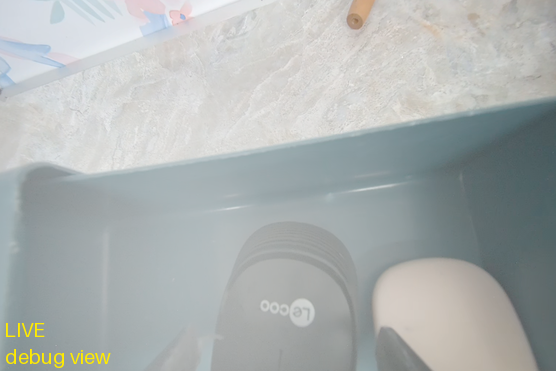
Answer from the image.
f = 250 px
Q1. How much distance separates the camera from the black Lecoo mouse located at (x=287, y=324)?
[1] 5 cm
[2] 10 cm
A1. 2

